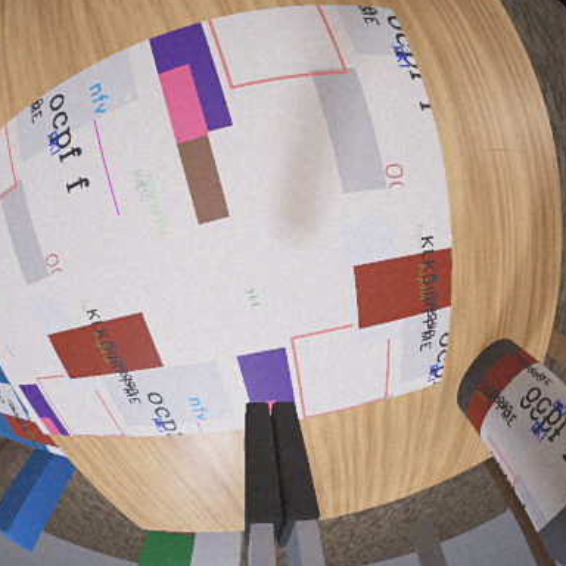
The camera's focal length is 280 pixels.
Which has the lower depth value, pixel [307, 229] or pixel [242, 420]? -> Going with pixel [307, 229].
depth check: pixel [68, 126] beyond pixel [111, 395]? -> No
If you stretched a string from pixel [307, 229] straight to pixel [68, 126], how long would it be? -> It comes to 4.8 inches.
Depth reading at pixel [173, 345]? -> Pixel [173, 345] sits about 5.0 inches away.
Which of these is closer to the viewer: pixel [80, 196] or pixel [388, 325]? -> Pixel [80, 196] is closer.
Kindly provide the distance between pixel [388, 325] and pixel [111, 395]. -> Roughly 6.3 inches.
